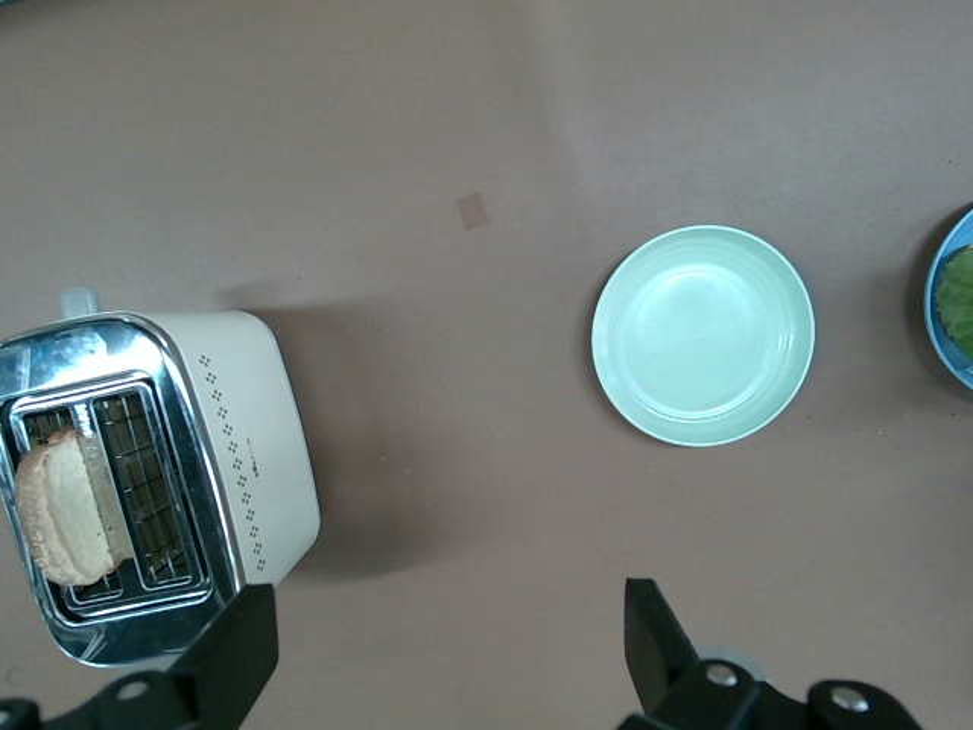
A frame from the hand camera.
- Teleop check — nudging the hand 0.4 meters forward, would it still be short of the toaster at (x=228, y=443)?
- No
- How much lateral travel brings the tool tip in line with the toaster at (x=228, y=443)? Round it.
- Lining my fingers up with the toaster at (x=228, y=443) takes a sideways move of 18 centimeters to the left.
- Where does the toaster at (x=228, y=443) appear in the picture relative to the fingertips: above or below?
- In the picture, the toaster at (x=228, y=443) is above the fingertips.
